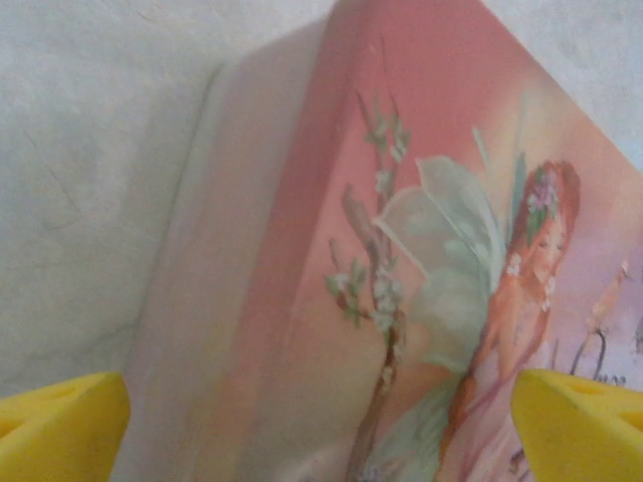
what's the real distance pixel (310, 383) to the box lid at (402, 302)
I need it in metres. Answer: 0.024
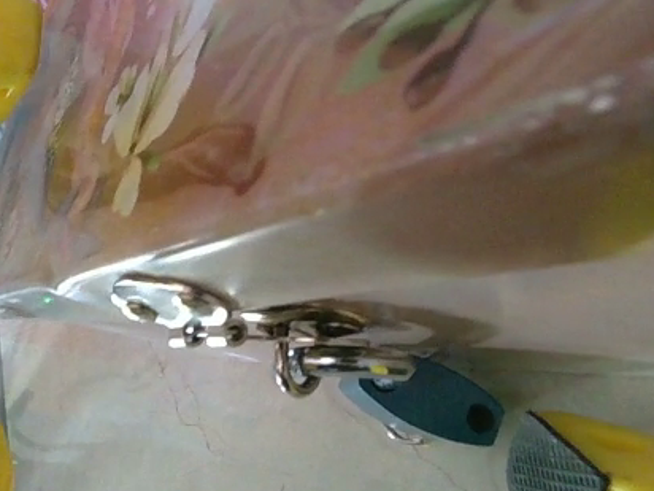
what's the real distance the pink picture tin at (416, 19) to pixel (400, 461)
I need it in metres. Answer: 0.119
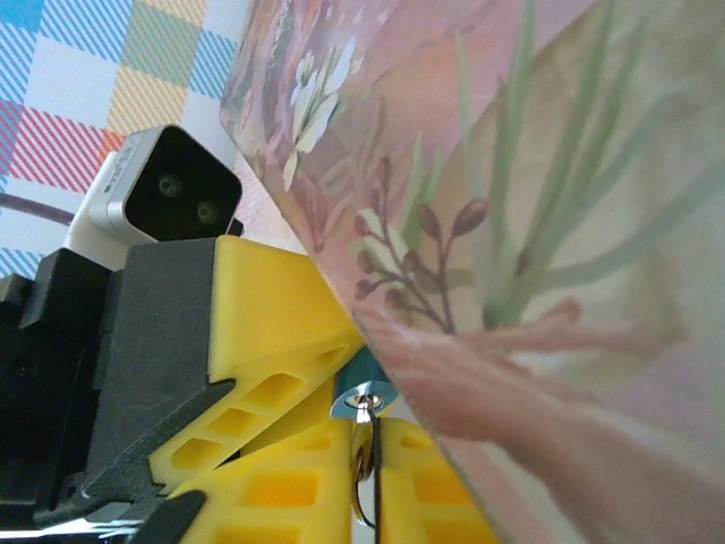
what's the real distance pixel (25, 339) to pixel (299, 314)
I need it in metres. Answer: 0.070
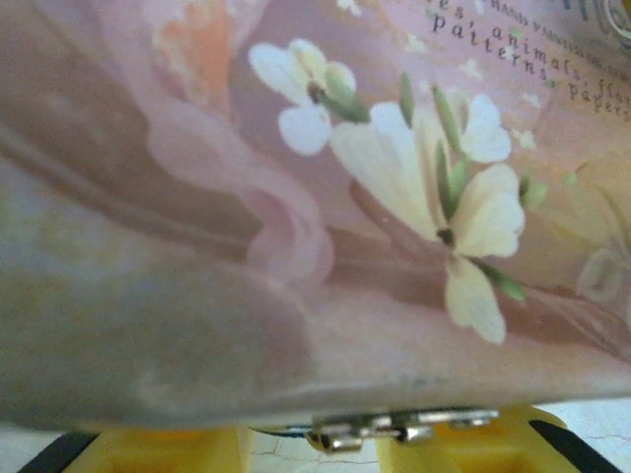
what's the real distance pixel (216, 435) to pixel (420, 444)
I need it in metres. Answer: 0.032
